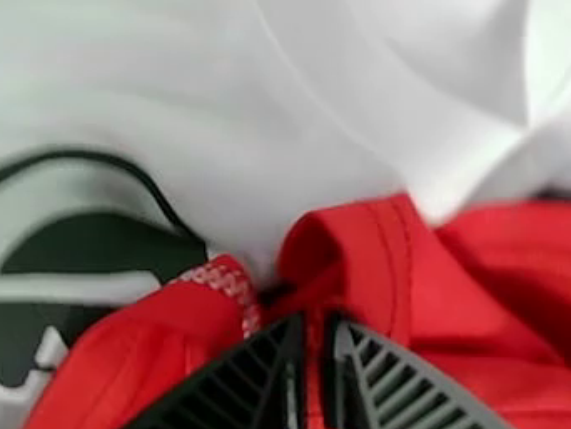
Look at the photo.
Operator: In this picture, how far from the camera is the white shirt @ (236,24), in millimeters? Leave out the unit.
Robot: 147
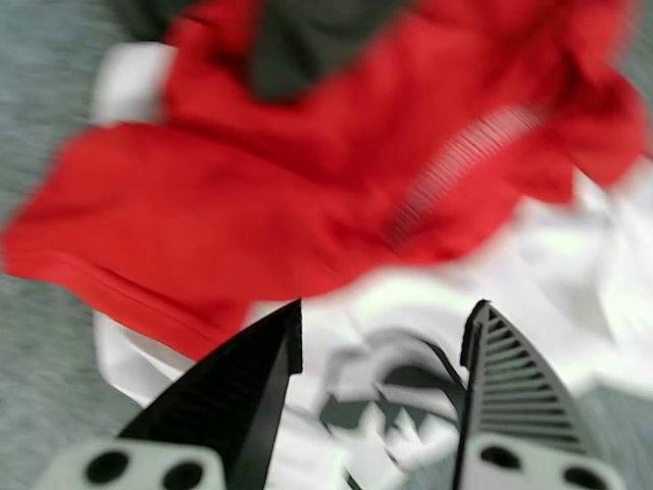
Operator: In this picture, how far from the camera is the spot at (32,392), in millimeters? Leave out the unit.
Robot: 229
